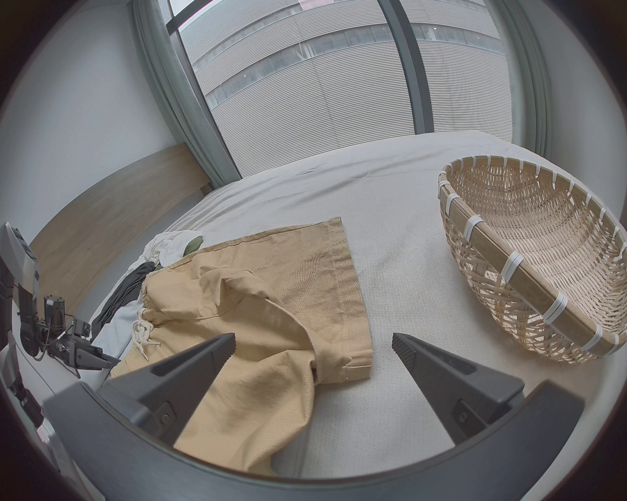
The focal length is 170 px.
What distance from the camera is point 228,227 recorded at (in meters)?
0.440

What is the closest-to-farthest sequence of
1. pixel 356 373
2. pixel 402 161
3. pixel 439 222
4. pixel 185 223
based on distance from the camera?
pixel 356 373, pixel 439 222, pixel 402 161, pixel 185 223

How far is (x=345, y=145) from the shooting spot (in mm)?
998

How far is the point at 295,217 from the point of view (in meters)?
0.346

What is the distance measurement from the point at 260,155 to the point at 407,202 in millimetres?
1203

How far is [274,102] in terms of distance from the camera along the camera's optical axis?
88.0 cm

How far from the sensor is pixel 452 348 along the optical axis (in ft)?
0.310

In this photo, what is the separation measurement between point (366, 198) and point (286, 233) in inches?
6.62

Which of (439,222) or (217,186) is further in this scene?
(217,186)

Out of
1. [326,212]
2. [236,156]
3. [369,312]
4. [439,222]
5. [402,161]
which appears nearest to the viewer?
[369,312]

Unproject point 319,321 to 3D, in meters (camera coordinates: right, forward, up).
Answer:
(0.006, 0.156, -0.068)

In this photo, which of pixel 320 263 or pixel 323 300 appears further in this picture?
pixel 320 263

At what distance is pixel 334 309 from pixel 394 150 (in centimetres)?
64.4

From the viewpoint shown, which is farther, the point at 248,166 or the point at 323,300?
the point at 248,166

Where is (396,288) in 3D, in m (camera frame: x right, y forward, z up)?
(0.083, 0.155, -0.036)

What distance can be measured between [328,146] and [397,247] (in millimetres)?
1081

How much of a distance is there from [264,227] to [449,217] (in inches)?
12.79

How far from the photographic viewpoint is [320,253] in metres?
0.225

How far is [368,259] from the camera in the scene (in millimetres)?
196

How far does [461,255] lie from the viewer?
0.337 feet

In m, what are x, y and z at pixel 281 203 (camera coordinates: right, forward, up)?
(-0.083, 0.432, 0.125)

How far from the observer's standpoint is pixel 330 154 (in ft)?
2.660

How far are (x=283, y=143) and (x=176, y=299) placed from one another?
1192 mm
